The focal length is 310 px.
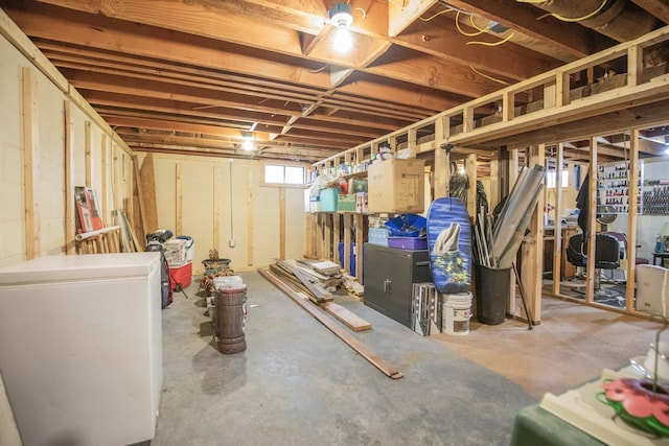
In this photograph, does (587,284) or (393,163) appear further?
(587,284)

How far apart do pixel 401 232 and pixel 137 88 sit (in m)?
3.07

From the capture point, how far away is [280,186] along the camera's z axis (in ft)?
22.0

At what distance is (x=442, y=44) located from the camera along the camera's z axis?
2170 millimetres

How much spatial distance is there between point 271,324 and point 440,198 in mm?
2263

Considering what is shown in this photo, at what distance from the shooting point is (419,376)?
2326mm

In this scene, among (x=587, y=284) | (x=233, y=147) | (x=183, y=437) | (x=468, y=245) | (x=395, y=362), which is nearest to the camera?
(x=183, y=437)

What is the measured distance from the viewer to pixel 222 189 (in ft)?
20.5

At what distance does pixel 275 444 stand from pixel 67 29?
288 cm

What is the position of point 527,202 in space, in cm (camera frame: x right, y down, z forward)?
(207, -22, 330)

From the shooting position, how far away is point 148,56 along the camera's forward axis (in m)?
2.28

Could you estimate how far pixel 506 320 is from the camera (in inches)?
142

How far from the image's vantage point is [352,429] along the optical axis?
177 cm

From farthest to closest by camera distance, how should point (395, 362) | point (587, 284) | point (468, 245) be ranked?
point (587, 284), point (468, 245), point (395, 362)

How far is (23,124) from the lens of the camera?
1980mm

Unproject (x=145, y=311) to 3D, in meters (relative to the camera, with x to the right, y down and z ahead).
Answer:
(-0.94, 0.44, 1.53)

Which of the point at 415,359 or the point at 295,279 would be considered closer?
the point at 415,359

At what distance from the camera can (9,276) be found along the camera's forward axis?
1.35m

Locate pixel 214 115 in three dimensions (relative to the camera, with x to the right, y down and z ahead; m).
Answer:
(-1.40, -1.26, 3.60)

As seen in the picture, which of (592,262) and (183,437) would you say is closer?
(183,437)

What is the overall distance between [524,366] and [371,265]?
1901 mm

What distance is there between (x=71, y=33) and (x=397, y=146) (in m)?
3.60

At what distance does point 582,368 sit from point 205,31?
12.2 feet
